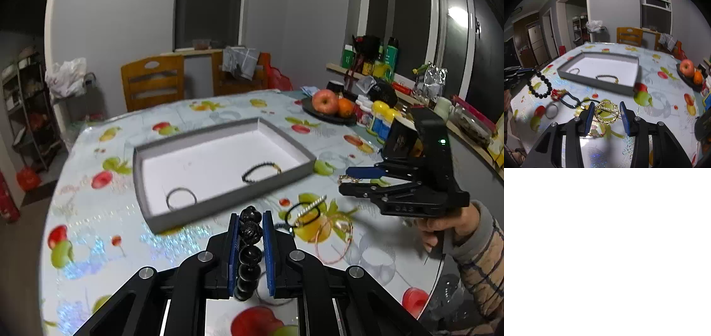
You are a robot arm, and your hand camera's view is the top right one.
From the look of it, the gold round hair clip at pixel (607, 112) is 17.5 centimetres from the camera.
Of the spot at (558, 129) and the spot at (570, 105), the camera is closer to the spot at (558, 129).
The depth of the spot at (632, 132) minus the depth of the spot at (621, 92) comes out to -14.6 centimetres.
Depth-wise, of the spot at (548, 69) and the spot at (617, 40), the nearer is the spot at (548, 69).
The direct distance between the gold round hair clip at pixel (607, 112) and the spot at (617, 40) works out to 124.2 centimetres.
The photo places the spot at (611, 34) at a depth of 121.7 centimetres.
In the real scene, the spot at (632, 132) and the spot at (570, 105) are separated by 17.6 centimetres, point to point.
